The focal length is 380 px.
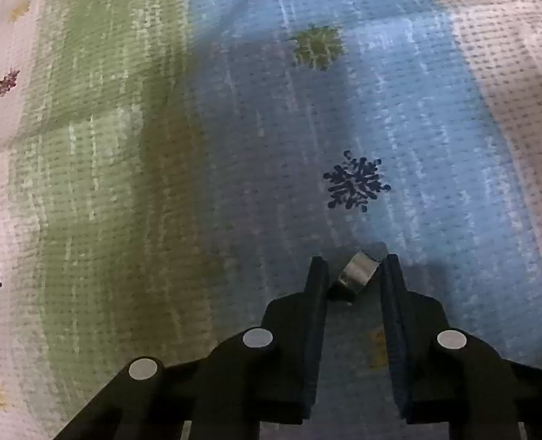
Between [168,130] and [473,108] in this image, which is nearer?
[473,108]

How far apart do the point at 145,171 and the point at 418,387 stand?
0.124 meters

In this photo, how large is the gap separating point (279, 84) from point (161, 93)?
5.3cm

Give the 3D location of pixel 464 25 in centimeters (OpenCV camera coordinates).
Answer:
(8.0, -8.3, 12.8)

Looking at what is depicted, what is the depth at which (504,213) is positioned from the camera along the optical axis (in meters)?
0.113

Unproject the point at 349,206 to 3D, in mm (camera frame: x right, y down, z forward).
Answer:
(27, -4, 127)

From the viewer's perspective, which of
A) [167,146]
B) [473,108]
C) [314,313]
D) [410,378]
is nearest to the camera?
[410,378]

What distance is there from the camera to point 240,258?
0.431ft

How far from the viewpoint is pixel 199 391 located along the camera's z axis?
2.68 inches

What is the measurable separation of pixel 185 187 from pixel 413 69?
100mm

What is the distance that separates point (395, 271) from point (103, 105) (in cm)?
14.3

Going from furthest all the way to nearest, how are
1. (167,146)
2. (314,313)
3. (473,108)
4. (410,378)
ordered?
1. (167,146)
2. (473,108)
3. (314,313)
4. (410,378)

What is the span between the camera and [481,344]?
0.230ft

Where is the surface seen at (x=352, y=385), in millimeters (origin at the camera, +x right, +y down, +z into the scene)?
(25, 56, 115)

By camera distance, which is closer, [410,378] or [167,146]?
[410,378]

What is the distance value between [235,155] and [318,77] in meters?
0.044

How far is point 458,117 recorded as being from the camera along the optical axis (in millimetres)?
123

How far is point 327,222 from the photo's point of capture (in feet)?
0.420

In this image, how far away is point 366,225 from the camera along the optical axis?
0.407ft

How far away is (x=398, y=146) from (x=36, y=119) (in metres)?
0.177

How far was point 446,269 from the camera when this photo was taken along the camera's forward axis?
0.379 feet

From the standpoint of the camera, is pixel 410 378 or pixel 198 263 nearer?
pixel 410 378

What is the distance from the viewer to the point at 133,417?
0.203 ft
